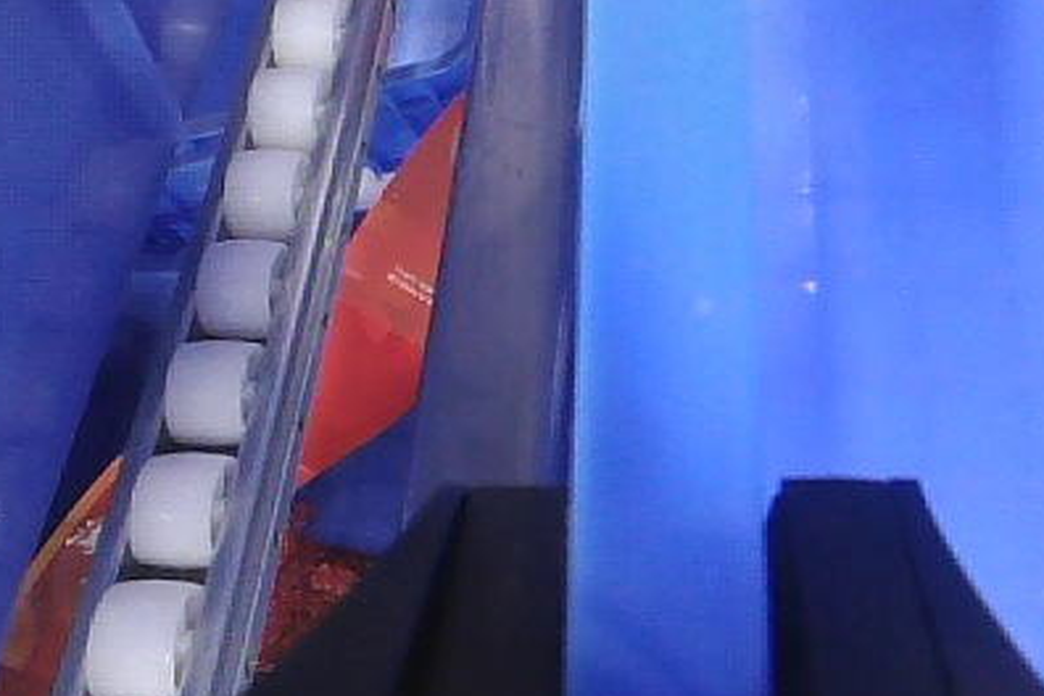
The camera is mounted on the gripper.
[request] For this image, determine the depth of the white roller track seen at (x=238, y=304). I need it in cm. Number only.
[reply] 40.6
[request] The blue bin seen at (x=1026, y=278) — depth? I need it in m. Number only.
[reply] 0.284
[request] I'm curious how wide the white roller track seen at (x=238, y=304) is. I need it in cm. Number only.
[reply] 2.4
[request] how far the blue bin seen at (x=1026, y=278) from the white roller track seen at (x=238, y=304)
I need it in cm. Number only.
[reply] 24.4
